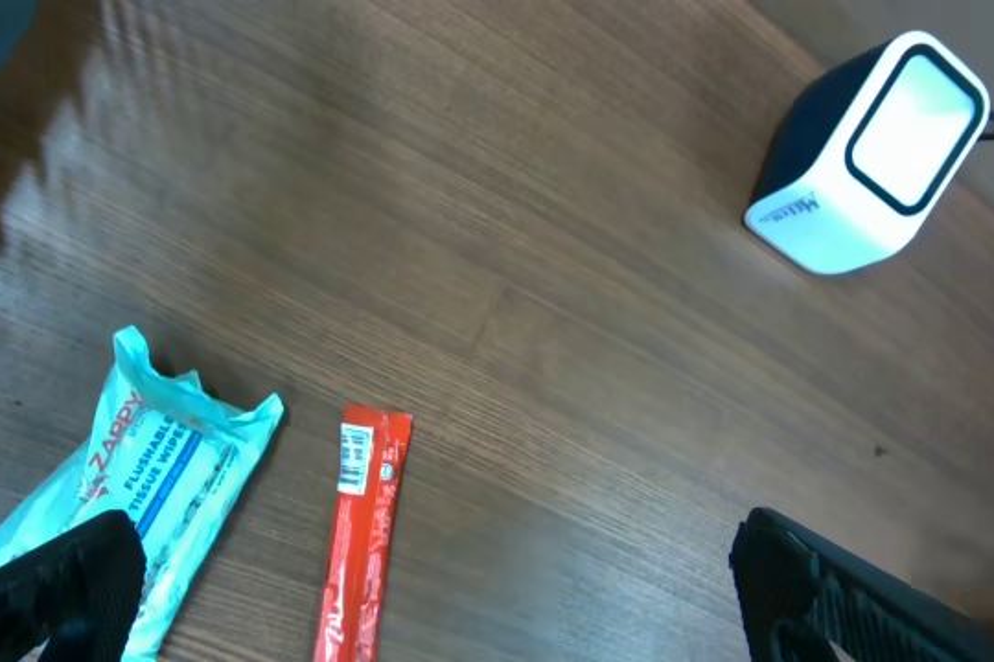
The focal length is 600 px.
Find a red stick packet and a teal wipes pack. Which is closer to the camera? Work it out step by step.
Red stick packet: pixel (376, 431), depth ~ 29.6 cm
Teal wipes pack: pixel (164, 462), depth ~ 24.1 cm
Compare the depths: 24.1 < 29.6
Closer: teal wipes pack
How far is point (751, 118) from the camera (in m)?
0.415
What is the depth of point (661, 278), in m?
0.375
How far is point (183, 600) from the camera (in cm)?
26.8
